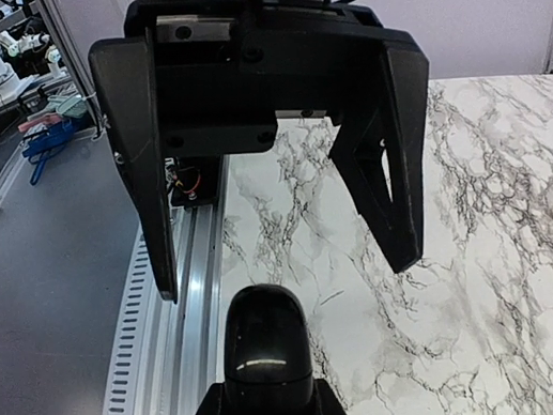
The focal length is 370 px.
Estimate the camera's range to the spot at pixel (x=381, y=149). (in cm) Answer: 15.6
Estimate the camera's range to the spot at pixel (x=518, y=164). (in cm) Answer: 45.4
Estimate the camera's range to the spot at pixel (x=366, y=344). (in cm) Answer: 33.1
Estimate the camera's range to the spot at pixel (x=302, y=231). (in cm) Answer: 44.0
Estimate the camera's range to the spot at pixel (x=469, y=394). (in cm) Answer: 27.6
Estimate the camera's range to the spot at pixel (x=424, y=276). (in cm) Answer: 36.9
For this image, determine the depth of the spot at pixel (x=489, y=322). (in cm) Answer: 31.8
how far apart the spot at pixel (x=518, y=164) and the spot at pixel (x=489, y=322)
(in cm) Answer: 26.2
